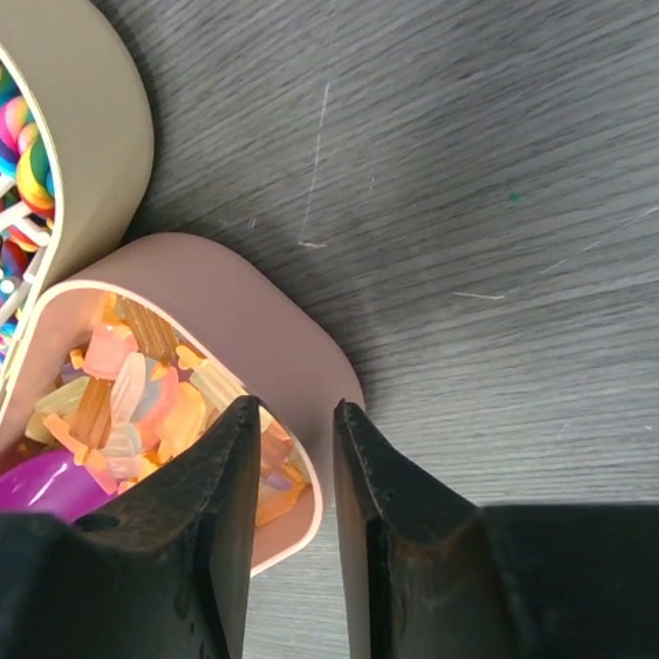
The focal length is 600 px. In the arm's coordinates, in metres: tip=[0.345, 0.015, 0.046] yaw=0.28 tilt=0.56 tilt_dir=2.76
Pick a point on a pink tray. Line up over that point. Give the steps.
Pink tray: pixel (282, 316)
Going straight down, the gripper lands at: (303, 397)
Gap right in the image ≈ -0.014 m
Gap up in the image ≈ 0.012 m
Image right, in the arm's axes = (cos(yaw), sin(yaw)) = (cos(0.28), sin(0.28)) = (0.961, 0.276)
Image up, in the arm's axes = (-sin(yaw), cos(yaw)) = (-0.276, 0.961)
Move = gap right × image right + gap up × image up = -0.014 × (0.961, 0.276) + 0.012 × (-0.276, 0.961) = (-0.017, 0.008) m
Target = tip + move = (0.345, 0.015) + (-0.017, 0.008) = (0.328, 0.023) m
Distance to move = √((-0.017)² + 0.008²) = 0.019 m
Already lined up (within 0.02 m)? 0.019 < 0.02, so yes
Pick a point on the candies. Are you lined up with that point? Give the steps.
Candies: pixel (129, 400)
Going straight down, the gripper lands at: (303, 397)
Gap right in the image ≈ -0.069 m
Gap up in the image ≈ -0.029 m
Image right, in the arm's axes = (cos(yaw), sin(yaw)) = (cos(0.28), sin(0.28)) = (0.961, 0.276)
Image up, in the arm's axes = (-sin(yaw), cos(yaw)) = (-0.276, 0.961)
Move = gap right × image right + gap up × image up = -0.069 × (0.961, 0.276) + (-0.029) × (-0.276, 0.961) = (-0.058, -0.047) m
Target = tip + move = (0.345, 0.015) + (-0.058, -0.047) = (0.287, -0.032) m
Distance to move = √((-0.058)² + (-0.047)²) = 0.075 m
Lined up (within 0.02 m)? 0.075 ≥ 0.02, so no
